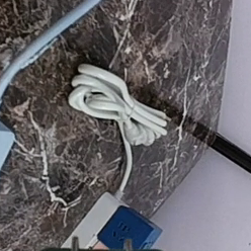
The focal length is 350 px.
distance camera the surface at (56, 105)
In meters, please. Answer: 0.294 m.
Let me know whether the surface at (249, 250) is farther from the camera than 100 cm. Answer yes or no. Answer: No.
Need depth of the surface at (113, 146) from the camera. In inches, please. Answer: 16.9 in.
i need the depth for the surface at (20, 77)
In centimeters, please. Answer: 24.4 cm.
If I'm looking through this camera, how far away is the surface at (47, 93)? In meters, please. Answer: 0.278 m.
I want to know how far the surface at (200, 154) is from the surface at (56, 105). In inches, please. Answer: 23.1 in.
